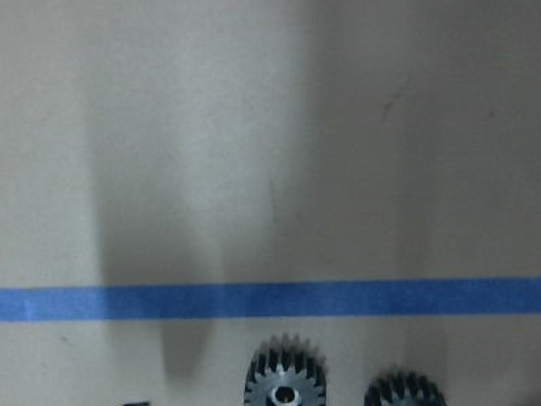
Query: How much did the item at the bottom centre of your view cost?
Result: I can't tell what it cost from the photo.
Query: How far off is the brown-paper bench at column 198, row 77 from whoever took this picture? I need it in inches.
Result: Around 6.4 inches.
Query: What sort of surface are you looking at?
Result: I'm looking at a flat, plain beige-grey surface with a few faint marks on it.
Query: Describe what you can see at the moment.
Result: A mostly empty beige-grey surface fills my view, with a straight blue strip running across it and soft shadows over it. At the bottom edge there are two dark toothed gears, the right one partly cut off, and a bit of something dark to their left.
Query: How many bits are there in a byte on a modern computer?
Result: Eight bits
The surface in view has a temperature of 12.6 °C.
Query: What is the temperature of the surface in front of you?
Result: 12.6 °C
